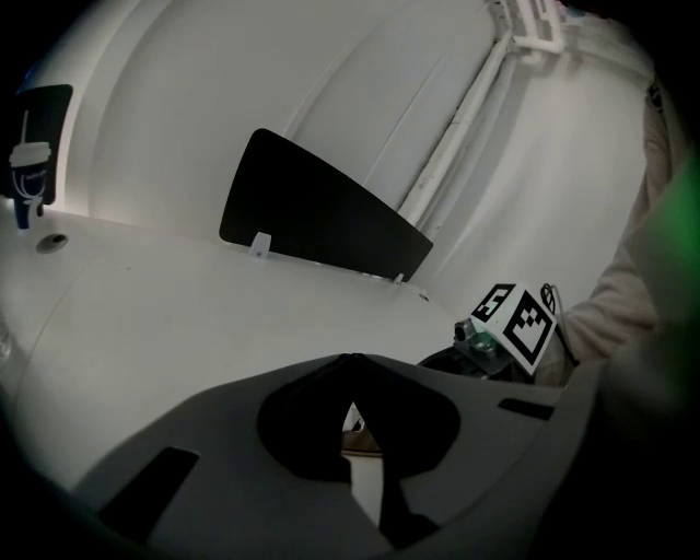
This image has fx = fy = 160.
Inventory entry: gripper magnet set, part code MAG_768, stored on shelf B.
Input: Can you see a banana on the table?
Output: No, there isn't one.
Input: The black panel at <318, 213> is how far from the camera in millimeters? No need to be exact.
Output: About 390 millimetres.
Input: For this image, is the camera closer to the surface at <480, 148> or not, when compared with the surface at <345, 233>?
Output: No.
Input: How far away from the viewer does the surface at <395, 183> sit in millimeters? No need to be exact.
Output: About 606 millimetres.
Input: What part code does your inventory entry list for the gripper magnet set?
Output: MAG_768
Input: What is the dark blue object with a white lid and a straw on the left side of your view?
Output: A drink cup
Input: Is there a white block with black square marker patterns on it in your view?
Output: Yes, a white block with black and white marker patterns is on the right.
